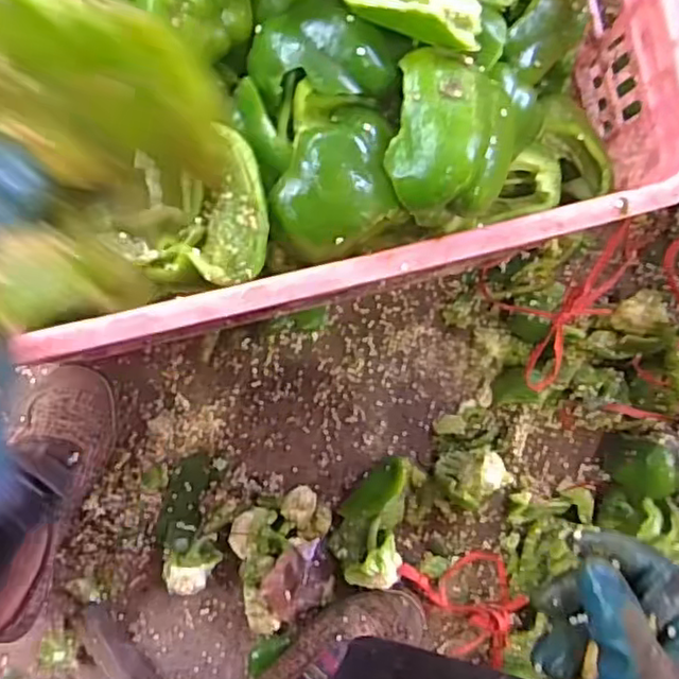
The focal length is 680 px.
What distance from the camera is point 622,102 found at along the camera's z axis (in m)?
0.48

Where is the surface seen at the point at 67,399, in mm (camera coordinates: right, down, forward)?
(-249, 55, 619)

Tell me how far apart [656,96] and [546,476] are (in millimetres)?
390

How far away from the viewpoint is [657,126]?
44.9cm

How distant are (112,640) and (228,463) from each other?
0.649 ft

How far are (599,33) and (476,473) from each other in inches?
14.94

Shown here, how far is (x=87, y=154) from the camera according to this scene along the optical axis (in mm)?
256

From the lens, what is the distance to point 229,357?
66.7cm

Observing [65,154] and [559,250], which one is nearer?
[65,154]

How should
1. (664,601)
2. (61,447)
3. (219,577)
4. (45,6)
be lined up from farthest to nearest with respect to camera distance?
(219,577)
(61,447)
(664,601)
(45,6)

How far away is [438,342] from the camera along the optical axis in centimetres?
69.1

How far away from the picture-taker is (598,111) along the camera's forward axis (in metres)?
0.52

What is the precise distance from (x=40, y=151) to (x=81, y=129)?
0.02 m

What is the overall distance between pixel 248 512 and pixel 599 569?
359 millimetres

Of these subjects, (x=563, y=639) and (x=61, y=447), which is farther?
(x=61, y=447)

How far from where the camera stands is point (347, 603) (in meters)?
0.65

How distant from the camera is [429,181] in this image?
363mm

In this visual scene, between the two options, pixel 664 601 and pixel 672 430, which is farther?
pixel 672 430

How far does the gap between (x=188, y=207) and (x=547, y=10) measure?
0.874ft

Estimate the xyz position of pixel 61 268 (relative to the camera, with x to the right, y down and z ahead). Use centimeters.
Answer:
(-10.3, -2.6, 25.1)

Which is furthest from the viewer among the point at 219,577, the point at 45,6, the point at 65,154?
the point at 219,577

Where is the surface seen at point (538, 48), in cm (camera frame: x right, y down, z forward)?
(13.0, -19.0, 45.2)

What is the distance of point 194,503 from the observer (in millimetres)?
653
